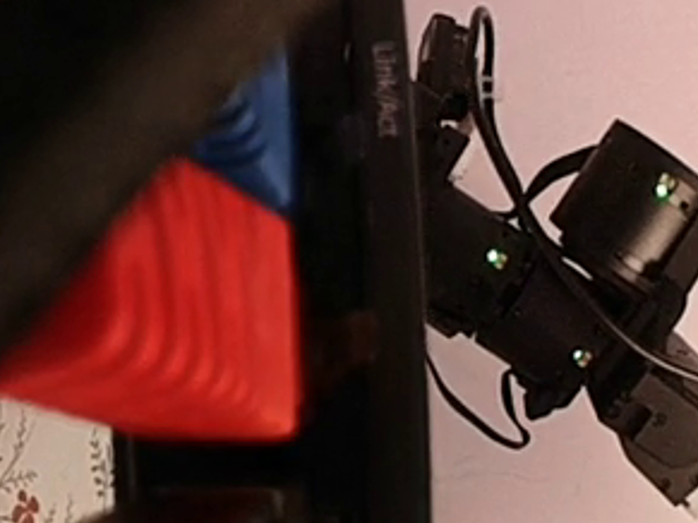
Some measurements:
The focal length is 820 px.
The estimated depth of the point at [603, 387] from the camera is 36 centimetres.
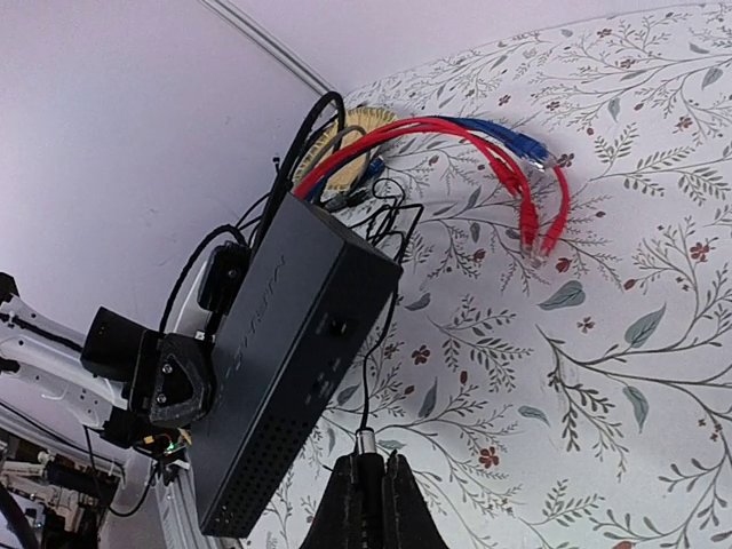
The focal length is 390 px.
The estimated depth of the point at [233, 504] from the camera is 15 centimetres.
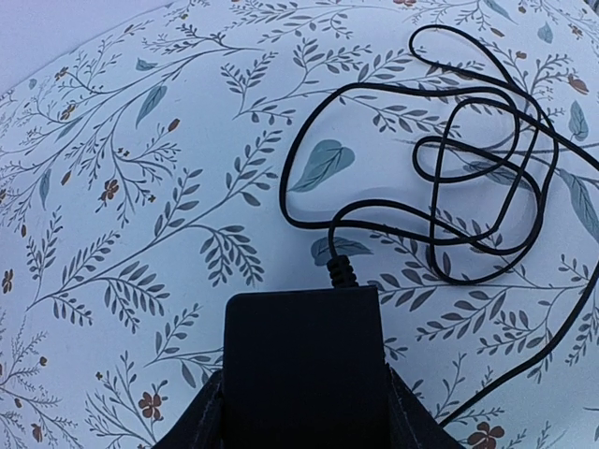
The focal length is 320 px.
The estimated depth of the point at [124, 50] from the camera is 20 centimetres.
